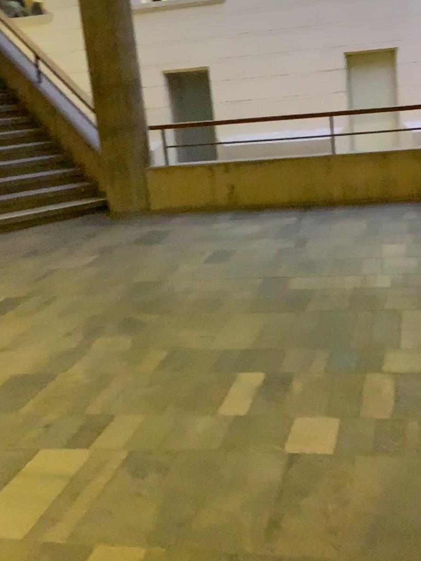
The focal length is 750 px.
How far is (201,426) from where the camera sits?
3.21 m

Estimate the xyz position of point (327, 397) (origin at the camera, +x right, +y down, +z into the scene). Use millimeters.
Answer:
(521, 522, 3326)

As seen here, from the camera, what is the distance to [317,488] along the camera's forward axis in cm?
265

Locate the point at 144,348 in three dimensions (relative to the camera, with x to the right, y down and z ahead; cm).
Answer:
(-36, 37, 417)

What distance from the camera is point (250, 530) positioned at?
96.9 inches

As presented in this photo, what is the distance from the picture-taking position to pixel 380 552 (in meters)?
2.28

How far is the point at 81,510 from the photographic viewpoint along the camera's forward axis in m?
2.69

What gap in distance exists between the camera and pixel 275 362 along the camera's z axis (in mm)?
3780

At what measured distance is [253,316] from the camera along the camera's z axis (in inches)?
175

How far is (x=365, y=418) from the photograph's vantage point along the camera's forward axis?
10.2 feet

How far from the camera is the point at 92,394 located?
12.0 ft
